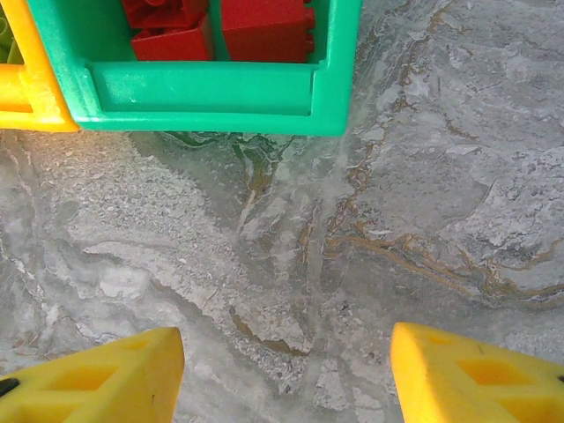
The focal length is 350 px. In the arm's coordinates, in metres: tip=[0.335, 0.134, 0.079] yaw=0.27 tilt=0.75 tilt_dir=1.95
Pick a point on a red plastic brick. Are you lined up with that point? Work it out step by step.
Red plastic brick: at (145, 13)
Where the gripper would land, going straight down: (300, 333)
Offset right in the image: about -0.072 m
Offset up in the image: about 0.155 m
Image right, in the arm's axes = (cos(yaw), sin(yaw)) = (cos(0.27), sin(0.27)) = (0.964, 0.267)
Image up, in the arm's axes = (-sin(yaw), cos(yaw)) = (-0.267, 0.964)
Move = offset right * image right + offset up * image up = -0.072 * (0.964, 0.267) + 0.155 * (-0.267, 0.964) = (-0.111, 0.130) m
Target = tip + move = (0.335, 0.134) + (-0.111, 0.130) = (0.224, 0.264) m
Distance to move = sqrt((-0.111)^2 + 0.130^2) = 0.171 m
Lined up (within 0.02 m)? 0.171 >= 0.02, so no
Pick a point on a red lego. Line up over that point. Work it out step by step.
Red lego: at (263, 30)
Where the gripper would land, going straight down: (300, 333)
Offset right in the image: about -0.011 m
Offset up in the image: about 0.133 m
Image right, in the arm's axes = (cos(yaw), sin(yaw)) = (cos(0.27), sin(0.27)) = (0.964, 0.267)
Image up, in the arm's axes = (-sin(yaw), cos(yaw)) = (-0.267, 0.964)
Move = offset right * image right + offset up * image up = -0.011 * (0.964, 0.267) + 0.133 * (-0.267, 0.964) = (-0.046, 0.125) m
Target = tip + move = (0.335, 0.134) + (-0.046, 0.125) = (0.289, 0.259) m
Distance to move = sqrt((-0.046)^2 + 0.125^2) = 0.133 m
Lined up to begin with (within 0.02 m)? 0.133 >= 0.02, so no
